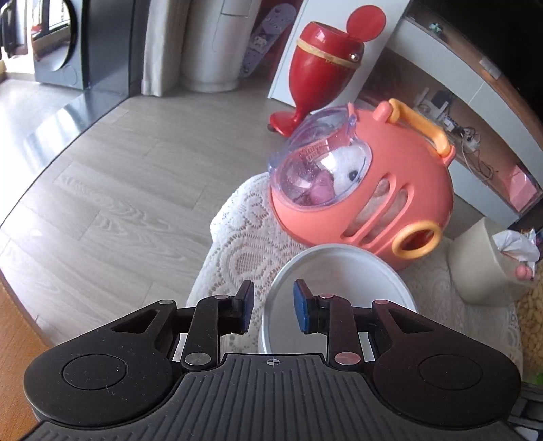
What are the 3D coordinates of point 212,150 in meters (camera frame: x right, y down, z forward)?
(-0.232, -0.288, 0.946)

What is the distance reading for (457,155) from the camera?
126.0cm

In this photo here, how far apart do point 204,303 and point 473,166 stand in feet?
6.17

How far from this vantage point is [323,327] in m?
0.10

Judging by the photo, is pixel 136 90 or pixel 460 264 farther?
pixel 136 90

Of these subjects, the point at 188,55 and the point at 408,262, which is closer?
the point at 408,262

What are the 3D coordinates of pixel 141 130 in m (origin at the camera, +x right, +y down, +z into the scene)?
(-0.540, -0.385, 0.899)

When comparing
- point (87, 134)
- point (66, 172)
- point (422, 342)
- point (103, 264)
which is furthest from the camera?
point (87, 134)

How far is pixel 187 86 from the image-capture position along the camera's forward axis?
3.861ft

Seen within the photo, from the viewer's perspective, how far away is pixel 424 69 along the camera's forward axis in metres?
0.95

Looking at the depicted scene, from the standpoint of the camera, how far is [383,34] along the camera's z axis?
876mm

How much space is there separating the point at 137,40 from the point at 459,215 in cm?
197.7

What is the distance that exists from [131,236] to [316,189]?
611 mm

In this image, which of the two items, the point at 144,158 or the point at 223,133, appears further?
the point at 223,133

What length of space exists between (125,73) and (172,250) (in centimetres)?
92.5

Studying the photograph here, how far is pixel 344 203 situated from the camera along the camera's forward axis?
222 mm

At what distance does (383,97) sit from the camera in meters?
1.24

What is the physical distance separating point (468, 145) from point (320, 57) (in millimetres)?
1383

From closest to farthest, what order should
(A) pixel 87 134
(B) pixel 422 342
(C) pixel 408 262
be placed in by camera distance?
1. (B) pixel 422 342
2. (C) pixel 408 262
3. (A) pixel 87 134

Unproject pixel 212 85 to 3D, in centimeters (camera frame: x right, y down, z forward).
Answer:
(-32.1, -73.4, 118.6)

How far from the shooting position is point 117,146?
2.679 feet

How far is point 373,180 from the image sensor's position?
20.6 cm

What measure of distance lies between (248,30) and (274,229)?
4.004 feet
